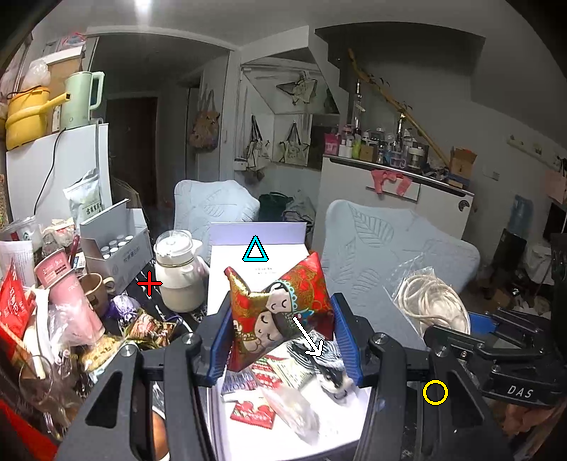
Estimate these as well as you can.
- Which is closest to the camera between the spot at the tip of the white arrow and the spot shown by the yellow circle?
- The spot shown by the yellow circle.
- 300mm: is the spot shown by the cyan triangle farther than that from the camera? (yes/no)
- Yes.
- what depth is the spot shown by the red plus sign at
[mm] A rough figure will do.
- 478mm.
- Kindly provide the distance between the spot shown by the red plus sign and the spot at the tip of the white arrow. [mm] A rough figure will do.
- 450mm.
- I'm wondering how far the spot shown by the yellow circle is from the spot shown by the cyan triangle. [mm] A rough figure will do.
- 471mm.
